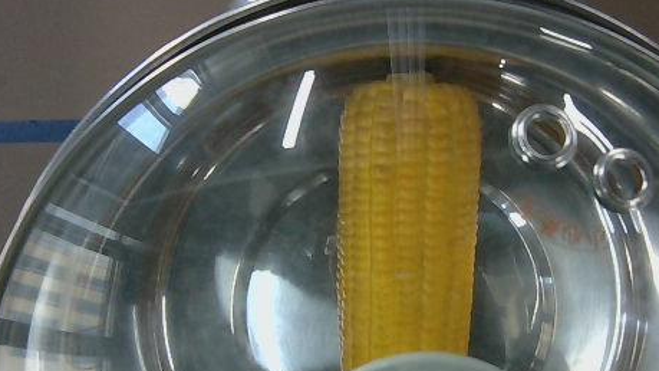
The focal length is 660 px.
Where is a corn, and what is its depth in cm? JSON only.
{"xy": [408, 127], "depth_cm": 21.3}
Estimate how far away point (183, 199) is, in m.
0.219
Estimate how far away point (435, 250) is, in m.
0.220
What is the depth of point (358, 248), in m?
0.226
